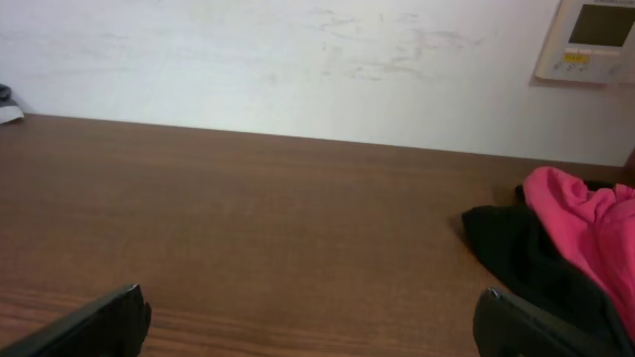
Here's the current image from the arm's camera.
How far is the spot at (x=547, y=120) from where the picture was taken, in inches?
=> 24.0 inches
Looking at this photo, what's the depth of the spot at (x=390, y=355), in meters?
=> 0.275 meters
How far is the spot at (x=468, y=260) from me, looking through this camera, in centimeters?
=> 38.0 centimeters
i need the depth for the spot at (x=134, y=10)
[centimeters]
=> 53.7 centimeters
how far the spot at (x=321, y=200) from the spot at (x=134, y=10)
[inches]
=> 16.4 inches
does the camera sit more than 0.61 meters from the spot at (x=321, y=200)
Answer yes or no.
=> No
